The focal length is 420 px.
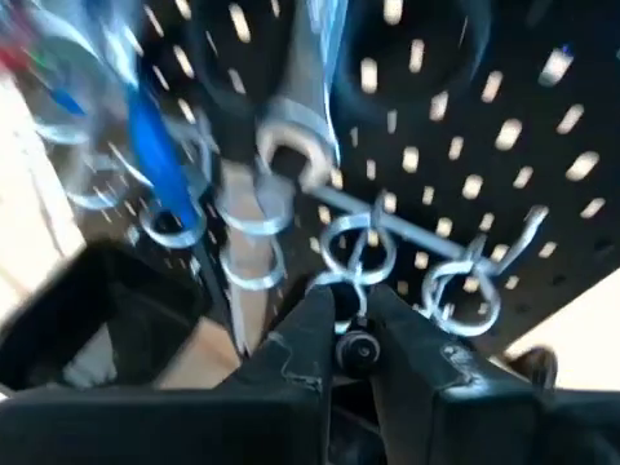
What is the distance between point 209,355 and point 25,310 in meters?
0.152

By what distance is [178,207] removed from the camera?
17.2 centimetres

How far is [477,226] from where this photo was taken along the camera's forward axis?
17.8 cm

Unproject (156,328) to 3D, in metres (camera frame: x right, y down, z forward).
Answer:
(-0.129, 0.081, 0.351)

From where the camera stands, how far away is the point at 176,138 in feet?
0.505

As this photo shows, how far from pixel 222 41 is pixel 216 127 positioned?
0.029 m

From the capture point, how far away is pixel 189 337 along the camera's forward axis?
0.359 m

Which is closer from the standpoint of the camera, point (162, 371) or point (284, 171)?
point (284, 171)

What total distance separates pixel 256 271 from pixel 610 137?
13.9cm

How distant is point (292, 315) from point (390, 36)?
0.294ft

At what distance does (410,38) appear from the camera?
0.127 m

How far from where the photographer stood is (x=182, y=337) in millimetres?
353

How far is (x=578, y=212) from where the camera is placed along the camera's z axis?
0.521 feet

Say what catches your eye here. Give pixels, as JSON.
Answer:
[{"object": "silver ring hooks", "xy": [459, 287]}, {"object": "silver open-ended wrench", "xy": [296, 127]}]

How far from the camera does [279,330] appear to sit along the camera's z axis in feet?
0.258

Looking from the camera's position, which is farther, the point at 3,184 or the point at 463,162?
the point at 3,184

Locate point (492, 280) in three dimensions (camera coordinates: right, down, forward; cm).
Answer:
(8.7, 2.3, 19.8)

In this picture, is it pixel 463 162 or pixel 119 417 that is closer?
pixel 119 417
